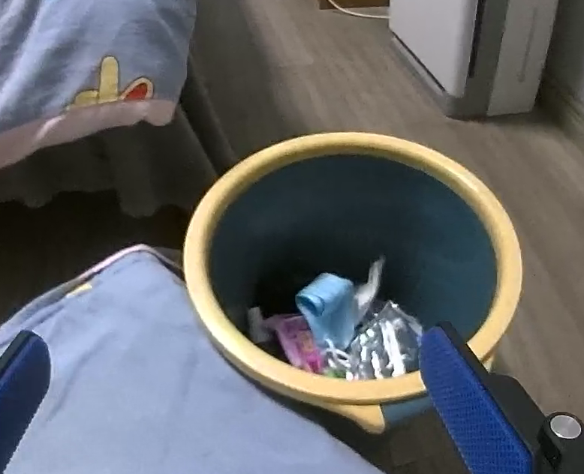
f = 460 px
1. Quick one: depth of the point at column 561, row 293?
[1] 88.0 cm
[2] 61.5 cm
[3] 43.0 cm
2
2. The point at column 413, row 205 is how far from the camera?
[1] 13.8 cm
[2] 7.7 cm
[3] 24.7 cm
[4] 44.3 cm
4
3. Depth estimate for the point at column 413, row 466, please.
[1] 334.1 cm
[2] 46.9 cm
[3] 90.2 cm
[4] 173.6 cm
2
4. how much deeper in the frame is the point at column 200, row 25 than the point at column 283, row 379
[1] 158.0 cm
[2] 100.9 cm
[3] 247.4 cm
2
5. Tell me which of the point at column 52, row 30 and the point at column 338, row 298 sits nearer to the lens.
[1] the point at column 52, row 30
[2] the point at column 338, row 298
1
